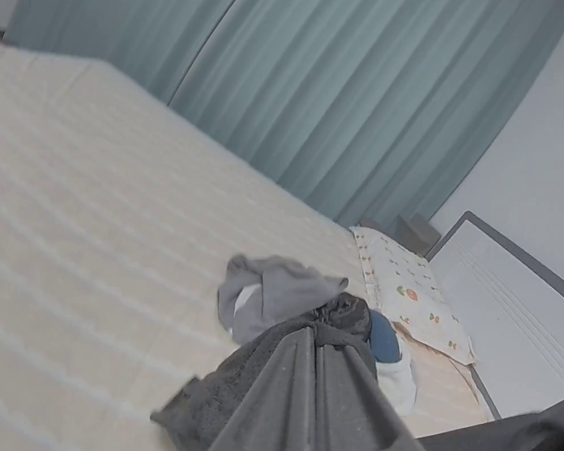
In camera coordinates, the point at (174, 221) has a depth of 0.65 metres.
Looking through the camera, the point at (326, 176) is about 1.63 metres away.
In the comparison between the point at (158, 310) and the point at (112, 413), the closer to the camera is the point at (112, 413).
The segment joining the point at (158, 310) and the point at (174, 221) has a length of 0.25 metres.
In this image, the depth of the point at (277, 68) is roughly 1.43 metres.
